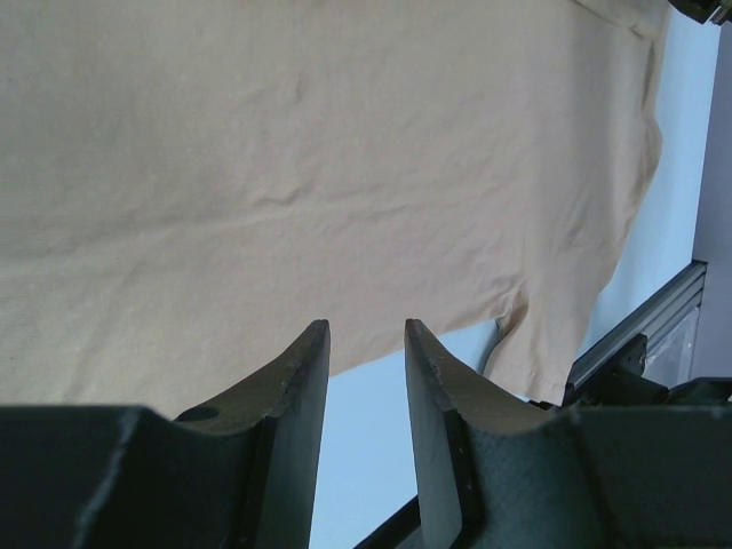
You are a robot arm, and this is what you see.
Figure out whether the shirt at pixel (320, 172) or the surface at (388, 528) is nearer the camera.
The shirt at pixel (320, 172) is closer.

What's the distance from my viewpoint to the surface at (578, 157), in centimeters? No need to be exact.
The depth is 42 cm.

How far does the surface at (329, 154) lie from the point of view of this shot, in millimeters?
It's about 268 mm away.

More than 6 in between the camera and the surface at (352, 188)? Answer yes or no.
yes

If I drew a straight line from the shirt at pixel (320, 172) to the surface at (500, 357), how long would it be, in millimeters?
Just about 253 mm.

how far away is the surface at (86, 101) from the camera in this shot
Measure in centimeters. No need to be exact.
About 19 cm from the camera.

